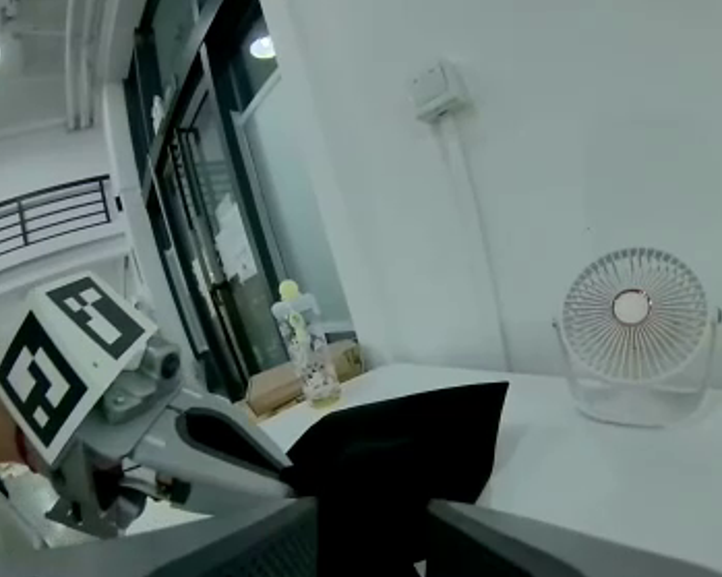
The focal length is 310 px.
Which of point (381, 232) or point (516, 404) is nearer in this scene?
point (516, 404)

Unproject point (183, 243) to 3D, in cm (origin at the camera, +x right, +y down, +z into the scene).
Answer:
(-173.5, -49.1, 290.0)

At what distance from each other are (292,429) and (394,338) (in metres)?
0.33

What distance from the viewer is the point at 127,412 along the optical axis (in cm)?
13.6

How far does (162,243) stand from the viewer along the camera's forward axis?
353.6cm

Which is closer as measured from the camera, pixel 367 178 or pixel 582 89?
pixel 582 89

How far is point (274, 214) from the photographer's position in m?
1.68

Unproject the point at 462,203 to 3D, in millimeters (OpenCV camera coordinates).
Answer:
(179, -155, 547)

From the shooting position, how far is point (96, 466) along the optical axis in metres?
0.12

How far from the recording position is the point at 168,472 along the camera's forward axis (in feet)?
0.43

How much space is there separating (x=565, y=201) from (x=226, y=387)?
10.343 feet

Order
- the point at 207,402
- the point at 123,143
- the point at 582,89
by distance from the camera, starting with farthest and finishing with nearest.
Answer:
the point at 123,143, the point at 582,89, the point at 207,402

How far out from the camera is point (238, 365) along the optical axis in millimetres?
2388

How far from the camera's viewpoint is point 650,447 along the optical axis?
200mm

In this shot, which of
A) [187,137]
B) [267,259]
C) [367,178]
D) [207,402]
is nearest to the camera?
[207,402]

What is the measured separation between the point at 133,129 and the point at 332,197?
437.9cm

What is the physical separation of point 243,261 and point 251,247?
1.048ft

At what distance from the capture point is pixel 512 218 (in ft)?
1.60

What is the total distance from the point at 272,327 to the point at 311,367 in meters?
1.45

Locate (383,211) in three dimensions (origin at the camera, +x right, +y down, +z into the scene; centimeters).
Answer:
(4.8, -16.5, 67.6)

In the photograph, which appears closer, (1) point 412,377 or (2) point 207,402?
(2) point 207,402

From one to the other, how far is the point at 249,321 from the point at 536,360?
2.02 m

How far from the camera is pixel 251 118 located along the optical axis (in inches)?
64.57
